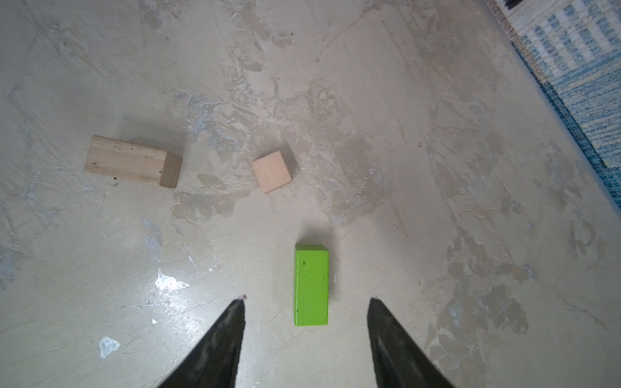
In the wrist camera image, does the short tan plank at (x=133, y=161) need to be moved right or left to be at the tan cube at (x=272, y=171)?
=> right
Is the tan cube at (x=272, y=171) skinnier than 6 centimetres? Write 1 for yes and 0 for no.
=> 1
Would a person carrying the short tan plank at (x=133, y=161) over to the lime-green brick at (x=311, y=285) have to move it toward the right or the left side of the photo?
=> right
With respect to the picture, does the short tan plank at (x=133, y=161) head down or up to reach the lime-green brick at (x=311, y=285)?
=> down
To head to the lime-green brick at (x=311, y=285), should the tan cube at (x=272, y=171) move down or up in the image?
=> down
